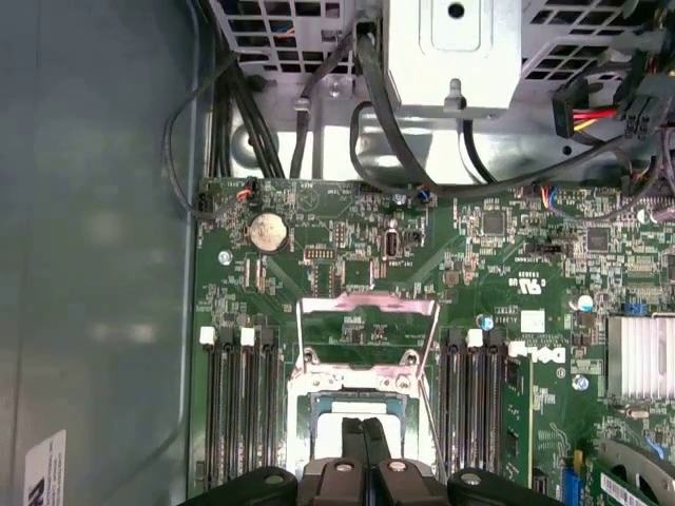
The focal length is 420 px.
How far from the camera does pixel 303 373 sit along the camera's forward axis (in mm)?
222

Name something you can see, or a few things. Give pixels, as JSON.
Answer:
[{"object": "raised cpu cover", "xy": [394, 303]}]

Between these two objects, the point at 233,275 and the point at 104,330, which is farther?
the point at 233,275

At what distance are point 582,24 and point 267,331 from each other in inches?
8.04

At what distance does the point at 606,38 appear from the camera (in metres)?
0.194

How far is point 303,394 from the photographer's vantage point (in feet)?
0.732

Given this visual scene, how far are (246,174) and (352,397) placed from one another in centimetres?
14.1

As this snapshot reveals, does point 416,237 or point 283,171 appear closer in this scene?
point 416,237

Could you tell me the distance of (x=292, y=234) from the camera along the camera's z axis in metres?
0.229

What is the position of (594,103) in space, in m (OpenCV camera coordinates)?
(0.154, -0.093, 0.248)

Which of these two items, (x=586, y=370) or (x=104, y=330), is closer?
(x=104, y=330)

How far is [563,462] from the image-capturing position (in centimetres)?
22.4

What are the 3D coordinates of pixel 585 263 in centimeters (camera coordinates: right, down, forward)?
(13.7, 0.3, 22.8)

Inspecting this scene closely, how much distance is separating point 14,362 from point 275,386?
0.447 feet

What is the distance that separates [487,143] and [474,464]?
7.06 inches

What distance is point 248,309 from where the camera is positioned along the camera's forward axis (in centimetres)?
22.7

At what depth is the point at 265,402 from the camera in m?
0.222

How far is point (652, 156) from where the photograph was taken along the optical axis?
226mm
